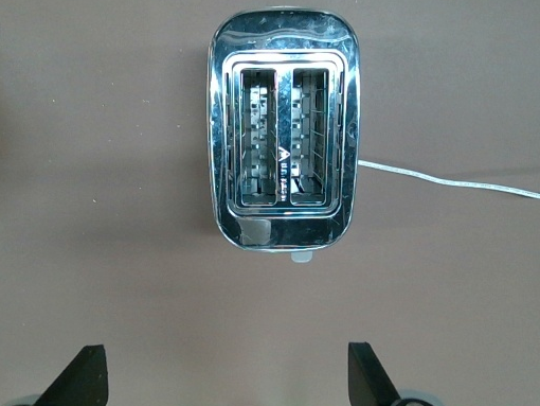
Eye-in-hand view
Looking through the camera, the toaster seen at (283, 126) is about 41 centimeters away.
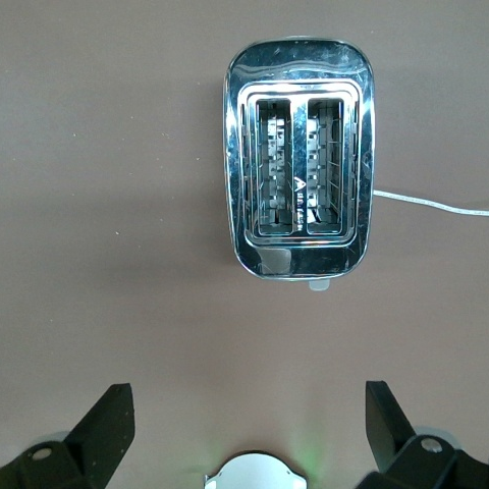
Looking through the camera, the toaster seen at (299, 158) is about 40 centimeters away.
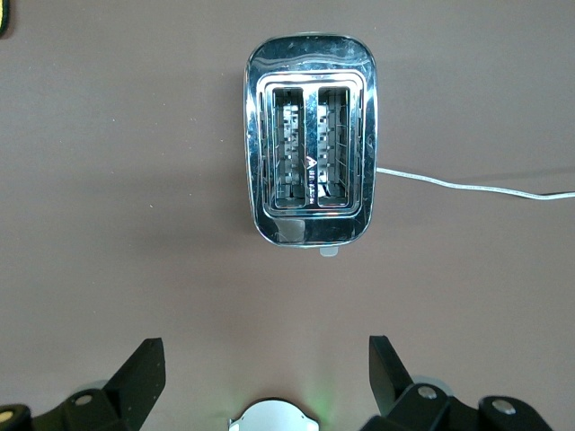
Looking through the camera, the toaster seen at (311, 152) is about 41 centimeters away.
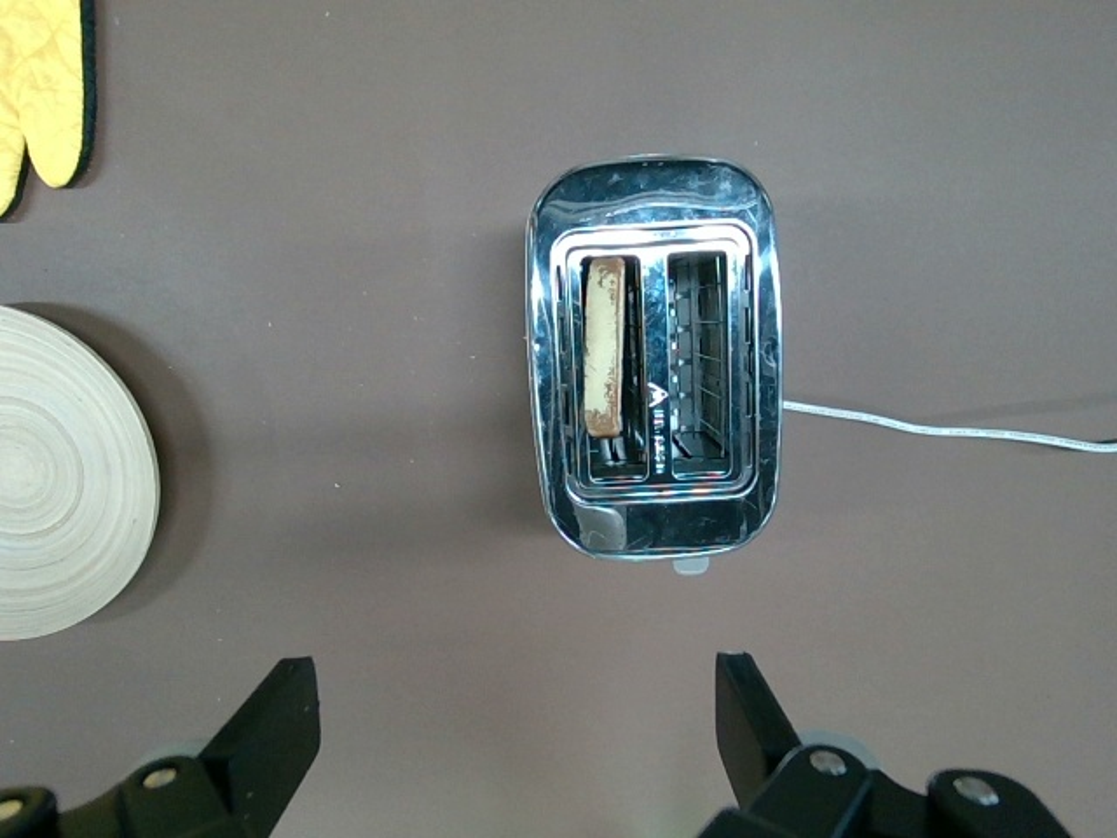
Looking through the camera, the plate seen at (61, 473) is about 60 centimeters away.
